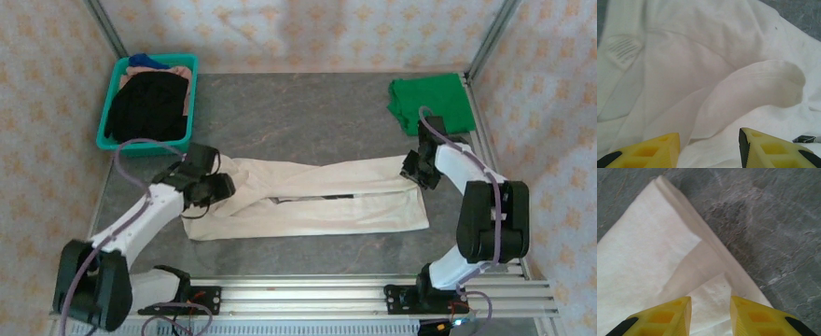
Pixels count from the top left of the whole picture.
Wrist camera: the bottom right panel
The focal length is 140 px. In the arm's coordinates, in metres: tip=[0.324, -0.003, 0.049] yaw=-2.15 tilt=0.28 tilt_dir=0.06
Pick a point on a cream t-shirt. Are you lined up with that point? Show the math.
Cream t-shirt: pixel (639, 245)
Going straight down, the gripper lands at: (714, 289)
Offset right in the picture ≈ -0.064 m
Offset up in the picture ≈ 0.034 m
Picture right, in the arm's axes = (cos(yaw), sin(yaw)) = (cos(-2.15), sin(-2.15)) = (-0.547, -0.837)
Picture up, in the arm's axes = (-sin(yaw), cos(yaw)) = (0.837, -0.547)
Move = offset right · picture right + offset up · picture up = -0.064 · (-0.547, -0.837) + 0.034 · (0.837, -0.547) = (0.063, 0.035) m
Target = tip + move = (0.324, -0.003) + (0.063, 0.035) = (0.387, 0.032) m
Length of the move = √(0.063² + 0.035²) = 0.072 m
Lined up (within 0.02 m)? 0.072 ≥ 0.02, so no
